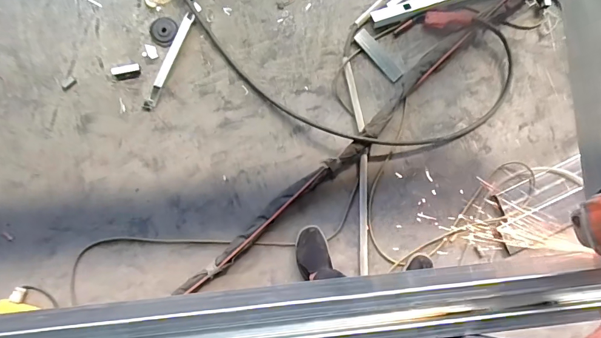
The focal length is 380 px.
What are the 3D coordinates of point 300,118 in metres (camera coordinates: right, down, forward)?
(0.000, -0.159, 1.203)

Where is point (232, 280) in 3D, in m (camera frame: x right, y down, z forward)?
(-0.213, 0.350, 1.185)

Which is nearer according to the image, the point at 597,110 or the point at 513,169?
the point at 597,110

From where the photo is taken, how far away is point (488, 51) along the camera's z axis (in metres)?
1.275

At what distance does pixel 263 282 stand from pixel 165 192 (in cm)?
41.6

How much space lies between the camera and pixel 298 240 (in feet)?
3.879

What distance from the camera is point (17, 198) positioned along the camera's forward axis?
1.155m

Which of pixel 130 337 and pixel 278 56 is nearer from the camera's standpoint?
pixel 130 337

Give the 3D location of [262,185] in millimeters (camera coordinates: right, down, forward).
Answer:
(-121, 54, 1204)

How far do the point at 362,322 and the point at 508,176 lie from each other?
1.026 meters

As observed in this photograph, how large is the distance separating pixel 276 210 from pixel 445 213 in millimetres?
553

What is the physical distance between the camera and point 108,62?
46.96 inches

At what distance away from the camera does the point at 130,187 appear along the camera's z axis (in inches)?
46.29

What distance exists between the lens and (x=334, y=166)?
3.925ft

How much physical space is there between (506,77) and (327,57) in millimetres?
606

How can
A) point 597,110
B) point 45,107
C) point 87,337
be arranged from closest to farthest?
point 87,337 → point 597,110 → point 45,107

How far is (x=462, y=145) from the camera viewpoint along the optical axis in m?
1.263

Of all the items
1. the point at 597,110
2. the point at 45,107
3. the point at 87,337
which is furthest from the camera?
the point at 45,107

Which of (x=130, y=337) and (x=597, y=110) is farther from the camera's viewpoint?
(x=597, y=110)

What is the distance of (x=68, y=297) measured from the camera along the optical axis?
1147 mm

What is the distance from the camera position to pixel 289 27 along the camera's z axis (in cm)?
119.2

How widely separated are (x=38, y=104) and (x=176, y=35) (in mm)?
468

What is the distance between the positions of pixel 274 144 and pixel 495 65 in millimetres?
791
